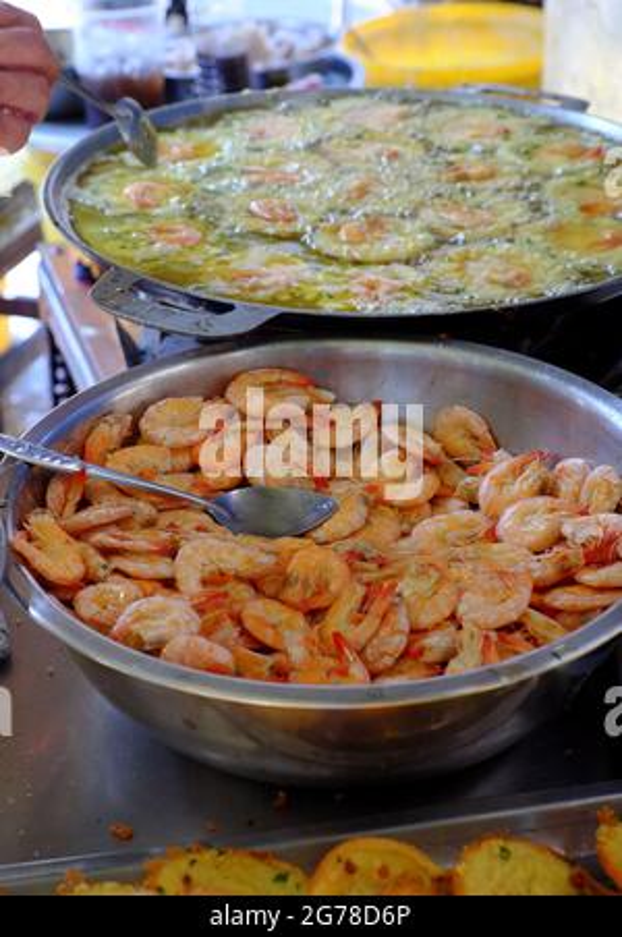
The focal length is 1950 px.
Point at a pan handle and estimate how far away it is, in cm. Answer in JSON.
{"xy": [175, 307], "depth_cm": 119.8}
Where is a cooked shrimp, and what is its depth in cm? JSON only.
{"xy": [274, 390], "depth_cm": 116.9}
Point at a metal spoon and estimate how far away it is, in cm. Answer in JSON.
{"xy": [123, 121], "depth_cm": 147.4}
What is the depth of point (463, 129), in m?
1.517
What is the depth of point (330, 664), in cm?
98.6
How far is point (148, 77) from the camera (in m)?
1.831
